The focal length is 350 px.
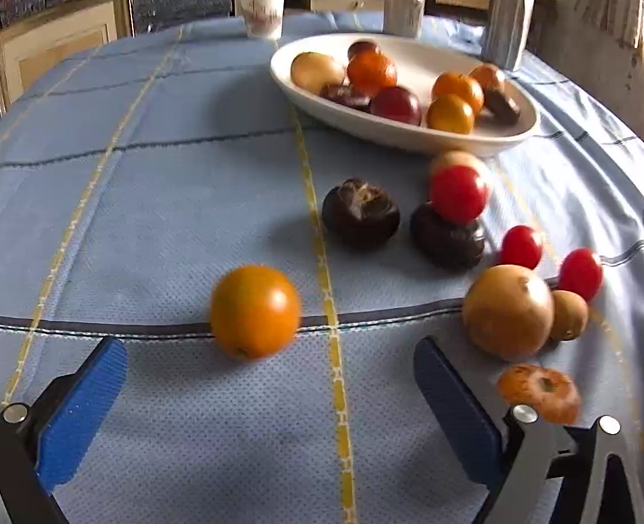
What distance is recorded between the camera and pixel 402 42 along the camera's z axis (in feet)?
1.194

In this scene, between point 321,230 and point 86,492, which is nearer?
point 86,492

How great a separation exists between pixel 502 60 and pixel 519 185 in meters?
0.351

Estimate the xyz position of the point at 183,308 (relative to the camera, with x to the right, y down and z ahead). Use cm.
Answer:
(-6.6, 2.3, 15.9)

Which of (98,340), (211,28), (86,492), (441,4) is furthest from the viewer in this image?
(441,4)

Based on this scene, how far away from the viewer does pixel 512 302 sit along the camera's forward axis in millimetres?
133

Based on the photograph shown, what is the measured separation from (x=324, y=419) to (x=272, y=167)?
0.543 feet

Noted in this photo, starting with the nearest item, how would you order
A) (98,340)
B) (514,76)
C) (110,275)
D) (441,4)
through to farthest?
(98,340), (110,275), (514,76), (441,4)

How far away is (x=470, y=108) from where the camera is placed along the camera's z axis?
0.757ft

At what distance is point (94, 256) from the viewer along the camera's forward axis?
0.173 metres

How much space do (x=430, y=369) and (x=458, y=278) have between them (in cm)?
9.1

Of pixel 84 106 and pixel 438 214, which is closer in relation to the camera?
pixel 438 214

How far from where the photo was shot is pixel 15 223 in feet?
0.595

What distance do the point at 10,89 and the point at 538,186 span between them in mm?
1614

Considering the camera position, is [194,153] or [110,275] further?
[194,153]

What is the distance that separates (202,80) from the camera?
1.085 feet

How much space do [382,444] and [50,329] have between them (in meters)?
0.169

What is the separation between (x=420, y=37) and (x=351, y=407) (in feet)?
1.982

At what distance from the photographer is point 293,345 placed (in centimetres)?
15.3

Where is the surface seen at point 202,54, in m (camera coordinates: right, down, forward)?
(-0.153, -0.279, 0.394)

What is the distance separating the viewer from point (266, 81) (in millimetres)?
330

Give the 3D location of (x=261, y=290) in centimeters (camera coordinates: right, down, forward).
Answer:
(-2.2, 1.1, 12.7)

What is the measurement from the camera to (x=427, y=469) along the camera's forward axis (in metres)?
0.117
